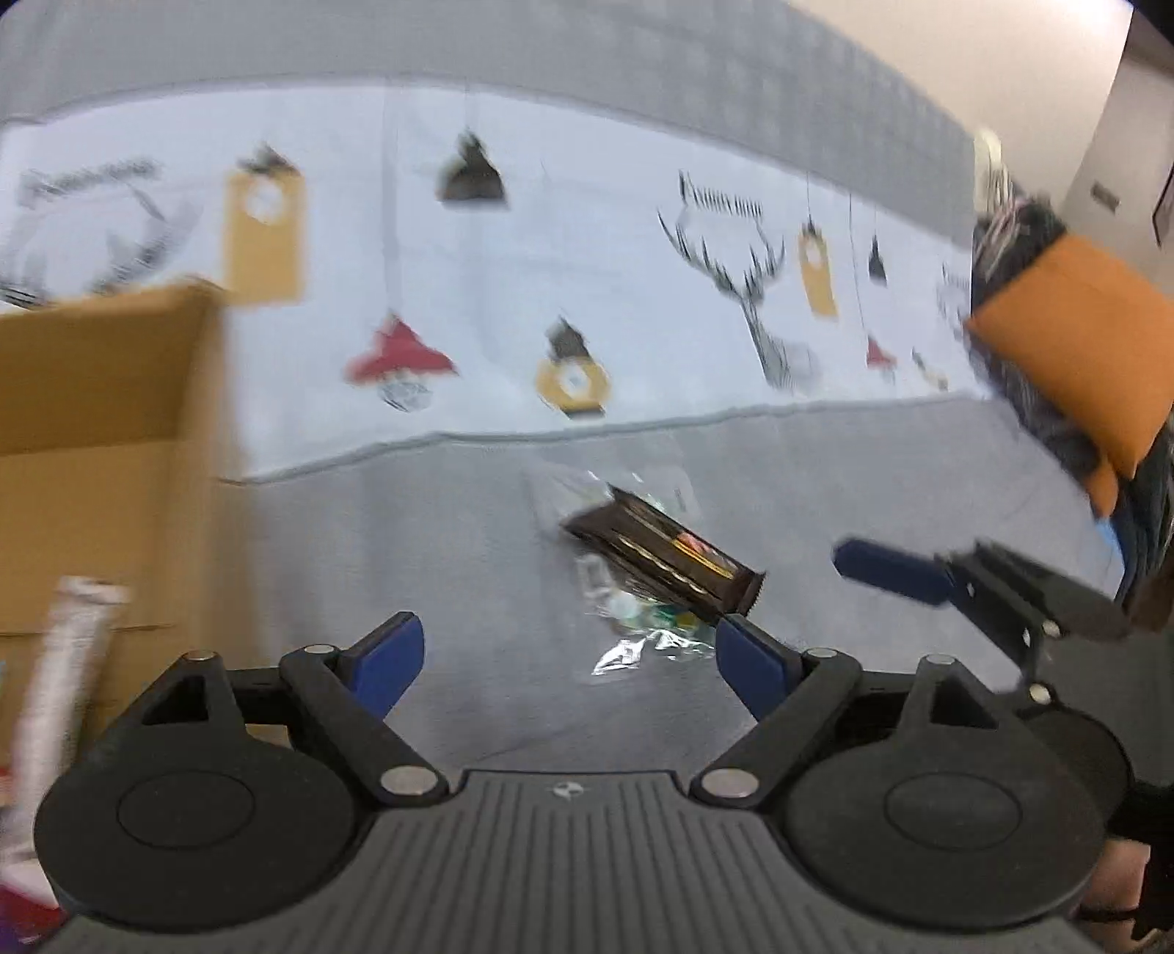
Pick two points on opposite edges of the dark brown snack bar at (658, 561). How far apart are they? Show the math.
True span ≈ 4.7 cm
Edges: (640, 590), (681, 525)
Span in pixels = √((681 - 640)² + (590 - 525)²) = 77 px
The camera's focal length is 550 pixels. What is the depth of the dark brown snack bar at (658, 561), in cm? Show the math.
Distance = focal length · true span / span in pixels = 550 · 4.7 / 77 = 33.6 cm
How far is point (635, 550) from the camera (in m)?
0.313
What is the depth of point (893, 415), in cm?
58.0
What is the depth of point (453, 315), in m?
0.390
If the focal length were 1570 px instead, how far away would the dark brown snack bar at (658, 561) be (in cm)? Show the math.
Distance = focal length · true span / span in pixels = 1570 · 4.7 / 77 = 95.8 cm
